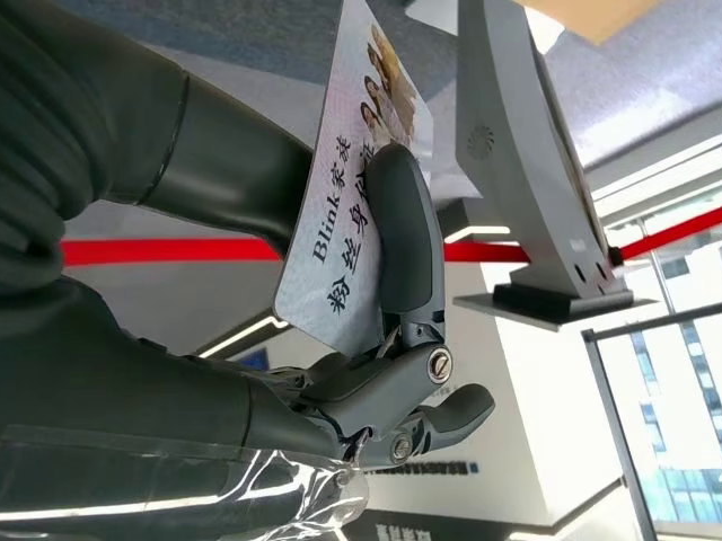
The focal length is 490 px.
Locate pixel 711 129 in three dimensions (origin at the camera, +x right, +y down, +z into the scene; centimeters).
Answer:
(214.7, -87.1, 278.5)

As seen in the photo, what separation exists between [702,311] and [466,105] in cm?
301.9

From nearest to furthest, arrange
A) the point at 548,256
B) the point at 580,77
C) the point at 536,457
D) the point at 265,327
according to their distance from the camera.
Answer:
the point at 548,256 → the point at 580,77 → the point at 536,457 → the point at 265,327

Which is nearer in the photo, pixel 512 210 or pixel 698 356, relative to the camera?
pixel 512 210

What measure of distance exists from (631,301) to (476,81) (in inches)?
27.90

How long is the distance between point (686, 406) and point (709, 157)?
1808mm

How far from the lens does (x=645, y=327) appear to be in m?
3.597

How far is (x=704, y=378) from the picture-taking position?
10.712ft

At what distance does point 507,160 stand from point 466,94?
0.797ft

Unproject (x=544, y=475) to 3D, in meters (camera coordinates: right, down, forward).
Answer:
(1.175, 1.312, 2.987)

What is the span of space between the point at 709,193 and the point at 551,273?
10.175ft

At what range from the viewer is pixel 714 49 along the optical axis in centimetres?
208.6

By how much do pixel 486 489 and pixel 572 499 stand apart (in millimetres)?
564

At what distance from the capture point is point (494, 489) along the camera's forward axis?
3.179 meters

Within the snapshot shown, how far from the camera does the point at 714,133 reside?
2774 millimetres

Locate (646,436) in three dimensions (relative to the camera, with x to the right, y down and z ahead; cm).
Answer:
(224.7, 130.8, 359.0)

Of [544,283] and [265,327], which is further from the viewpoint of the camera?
[265,327]

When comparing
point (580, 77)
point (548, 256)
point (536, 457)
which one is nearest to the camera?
point (548, 256)

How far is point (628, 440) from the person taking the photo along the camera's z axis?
12.133ft

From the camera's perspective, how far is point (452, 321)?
3.509 m

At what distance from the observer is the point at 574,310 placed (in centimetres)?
104.3

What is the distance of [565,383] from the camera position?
3452 mm

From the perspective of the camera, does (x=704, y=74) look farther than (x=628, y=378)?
No
